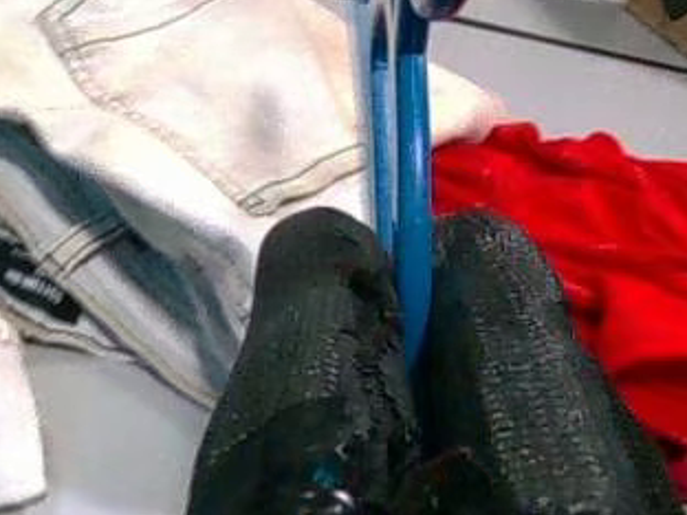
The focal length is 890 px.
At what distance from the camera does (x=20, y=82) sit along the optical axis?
316mm

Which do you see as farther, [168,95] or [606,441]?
[168,95]

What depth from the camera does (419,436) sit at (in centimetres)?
7.0

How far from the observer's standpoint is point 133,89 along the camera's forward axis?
34.7 centimetres

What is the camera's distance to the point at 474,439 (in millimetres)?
64

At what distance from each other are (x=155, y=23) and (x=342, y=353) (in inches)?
13.36

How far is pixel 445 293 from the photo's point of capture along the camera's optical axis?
3.12 inches

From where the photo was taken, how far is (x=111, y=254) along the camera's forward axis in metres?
0.318

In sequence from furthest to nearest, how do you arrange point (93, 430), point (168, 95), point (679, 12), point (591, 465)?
point (679, 12) > point (168, 95) > point (93, 430) > point (591, 465)

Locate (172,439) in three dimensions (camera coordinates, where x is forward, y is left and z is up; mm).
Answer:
(284, 53, -57)

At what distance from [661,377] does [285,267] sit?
0.240 m

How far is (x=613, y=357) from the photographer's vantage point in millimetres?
286

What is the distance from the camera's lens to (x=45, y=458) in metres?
0.265

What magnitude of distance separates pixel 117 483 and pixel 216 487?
215 mm

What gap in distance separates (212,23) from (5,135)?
111 mm

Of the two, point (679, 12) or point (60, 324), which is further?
point (679, 12)

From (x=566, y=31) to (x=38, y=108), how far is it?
2.324ft

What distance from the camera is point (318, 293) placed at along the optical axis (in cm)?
7.3

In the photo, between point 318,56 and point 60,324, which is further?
point 318,56

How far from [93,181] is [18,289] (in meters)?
0.046

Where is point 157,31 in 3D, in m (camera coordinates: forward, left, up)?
(0.375, 0.079, 0.096)

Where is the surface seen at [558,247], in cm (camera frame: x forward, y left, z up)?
(32.6, -7.8, 0.4)

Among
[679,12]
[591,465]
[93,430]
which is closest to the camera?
[591,465]
